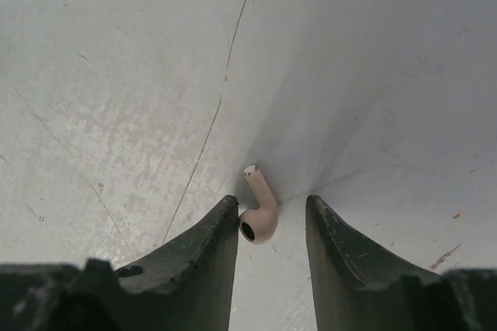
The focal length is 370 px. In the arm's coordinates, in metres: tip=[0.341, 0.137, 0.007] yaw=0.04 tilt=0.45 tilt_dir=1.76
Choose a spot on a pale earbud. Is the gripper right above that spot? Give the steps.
Pale earbud: at (257, 219)
Going straight down, the gripper lands at: (270, 202)
Gap right in the picture ≈ -0.005 m
Gap up in the picture ≈ -0.008 m
Picture right, in the arm's axes = (cos(yaw), sin(yaw)) = (cos(0.04), sin(0.04)) = (0.999, 0.040)
Picture up, in the arm's axes = (-sin(yaw), cos(yaw)) = (-0.040, 0.999)
Move = gap right × picture right + gap up × picture up = -0.005 × (0.999, 0.040) + (-0.008) × (-0.040, 0.999) = (-0.005, -0.008) m
Goal = tip + move = (0.341, 0.137) + (-0.005, -0.008) = (0.336, 0.129) m
Distance to move = √((-0.005)² + (-0.008)²) = 0.009 m
Lined up (within 0.02 m)? 0.009 < 0.02, so yes
